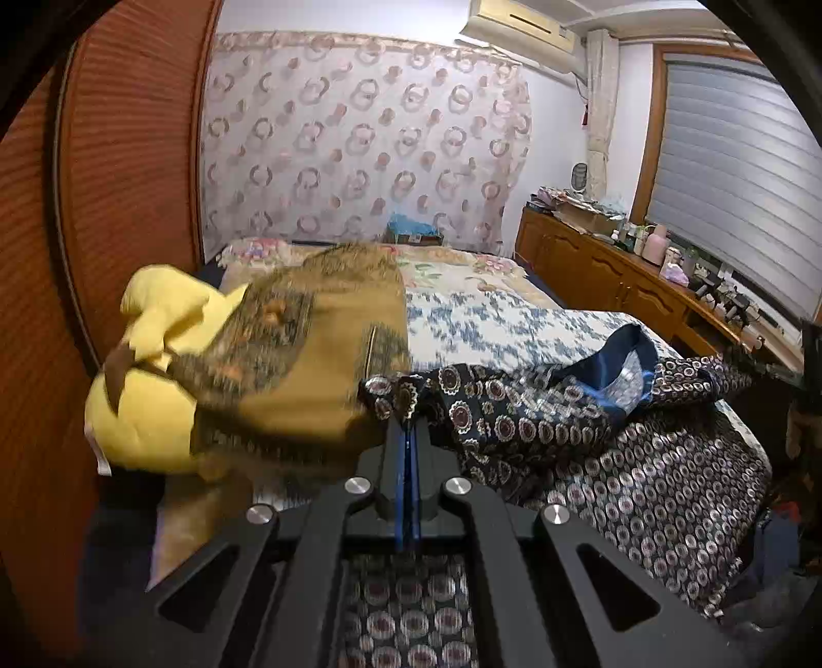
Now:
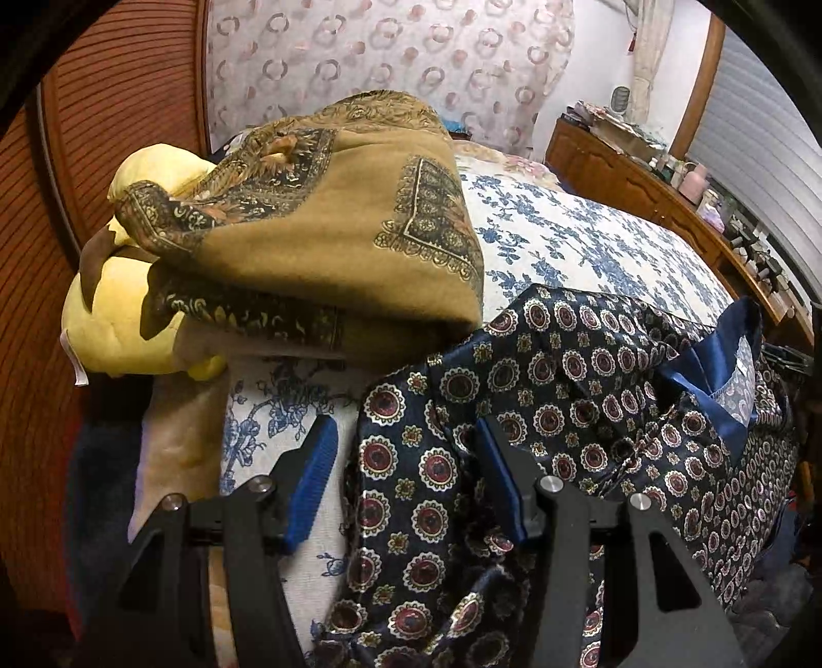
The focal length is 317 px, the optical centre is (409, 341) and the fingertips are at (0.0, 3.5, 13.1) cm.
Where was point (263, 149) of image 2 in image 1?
[260, 307]
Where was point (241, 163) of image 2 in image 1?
[244, 319]
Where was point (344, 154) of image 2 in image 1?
[320, 321]
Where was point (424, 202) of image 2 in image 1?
[373, 369]
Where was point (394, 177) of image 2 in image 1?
[354, 347]
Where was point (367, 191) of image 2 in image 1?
[336, 358]
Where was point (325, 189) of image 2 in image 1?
[308, 354]
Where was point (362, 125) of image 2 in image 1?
[333, 282]
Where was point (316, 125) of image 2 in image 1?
[298, 281]
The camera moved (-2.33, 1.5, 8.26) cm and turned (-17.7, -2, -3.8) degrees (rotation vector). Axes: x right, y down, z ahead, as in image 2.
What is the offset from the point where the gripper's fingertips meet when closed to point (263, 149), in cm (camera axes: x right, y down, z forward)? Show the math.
In image 1: (260, 307)
Lens distortion: too large to triangulate
Depth by eye: about 19.0 cm
Right of the camera: about -11.2 cm
Down from the camera: about -14.7 cm
From the fingertips = (right, down, depth) - fingertips = (-11.2, -14.7, 19.0) - (0.0, 3.5, 13.1) = (-11.2, -18.2, 5.9) cm
Would the fingertips close on that exact spot? no
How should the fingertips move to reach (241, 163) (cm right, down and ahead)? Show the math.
In image 1: (244, 319)
Lens distortion: too large to triangulate
Depth by eye: about 18.8 cm
Right of the camera: about -12.8 cm
Down from the camera: about -13.6 cm
From the fingertips = (right, down, depth) - fingertips = (-12.8, -13.6, 18.8) - (0.0, 3.5, 13.1) = (-12.8, -17.1, 5.7) cm
Would the fingertips close on that exact spot? no
